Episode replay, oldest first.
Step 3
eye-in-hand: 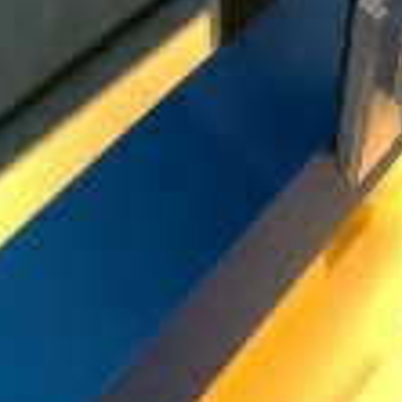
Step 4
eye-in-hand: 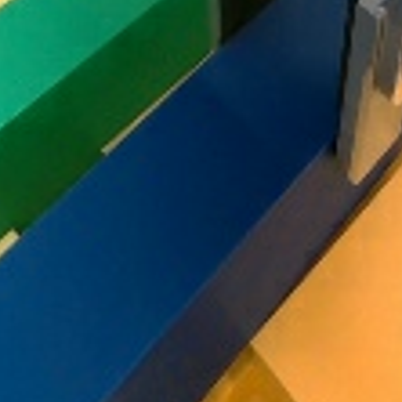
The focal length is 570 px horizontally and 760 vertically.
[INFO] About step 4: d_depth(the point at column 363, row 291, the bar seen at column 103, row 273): 3.3 centimetres
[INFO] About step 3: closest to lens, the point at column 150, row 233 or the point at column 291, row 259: The point at column 150, row 233
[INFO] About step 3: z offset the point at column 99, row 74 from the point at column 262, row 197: 26.4 centimetres
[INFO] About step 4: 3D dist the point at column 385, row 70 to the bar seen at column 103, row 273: 6.5 centimetres
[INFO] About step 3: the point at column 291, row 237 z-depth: 13.7 centimetres
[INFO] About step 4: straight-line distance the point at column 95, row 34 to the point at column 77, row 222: 6.5 centimetres
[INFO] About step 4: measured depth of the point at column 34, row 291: 11.9 centimetres
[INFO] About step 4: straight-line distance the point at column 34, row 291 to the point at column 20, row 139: 6.0 centimetres
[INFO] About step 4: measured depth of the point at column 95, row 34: 17.6 centimetres
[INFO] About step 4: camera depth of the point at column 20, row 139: 17.0 centimetres
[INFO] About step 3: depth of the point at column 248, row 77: 14.0 centimetres
